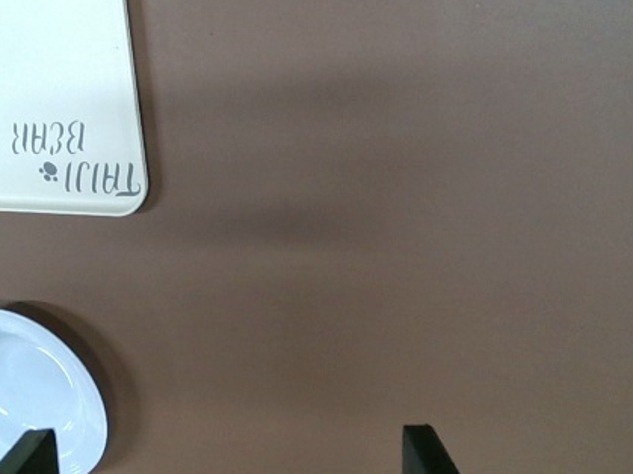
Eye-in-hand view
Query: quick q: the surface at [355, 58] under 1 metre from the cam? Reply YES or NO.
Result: YES
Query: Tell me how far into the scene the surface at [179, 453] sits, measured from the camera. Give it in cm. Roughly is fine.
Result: ~62 centimetres
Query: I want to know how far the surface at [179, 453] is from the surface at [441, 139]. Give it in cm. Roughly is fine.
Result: ~43 centimetres
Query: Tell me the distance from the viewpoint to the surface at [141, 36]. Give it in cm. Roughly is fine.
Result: ~47 centimetres
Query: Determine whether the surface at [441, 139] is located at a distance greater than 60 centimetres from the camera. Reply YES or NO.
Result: NO
